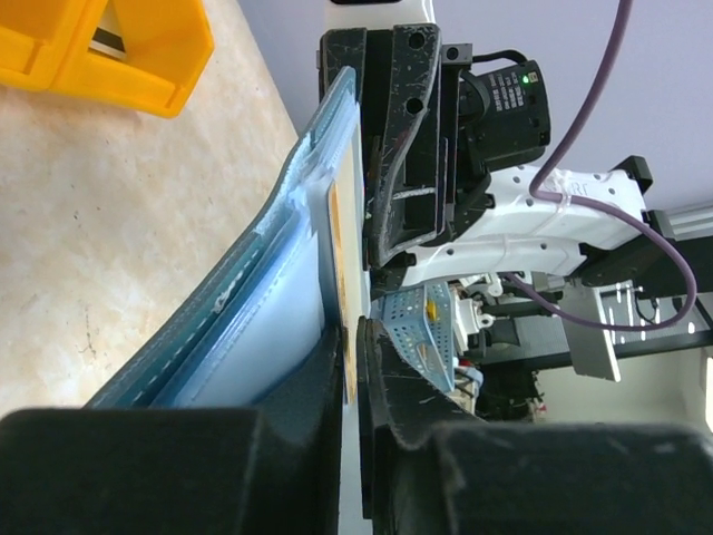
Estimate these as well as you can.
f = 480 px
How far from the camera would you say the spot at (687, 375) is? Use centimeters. 412.3 cm
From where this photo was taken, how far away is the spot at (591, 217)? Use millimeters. 425 mm
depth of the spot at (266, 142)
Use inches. 24.0 in
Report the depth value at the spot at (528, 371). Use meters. 4.254 m
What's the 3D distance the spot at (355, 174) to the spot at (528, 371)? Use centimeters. 447.1 cm
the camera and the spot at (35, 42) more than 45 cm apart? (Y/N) N
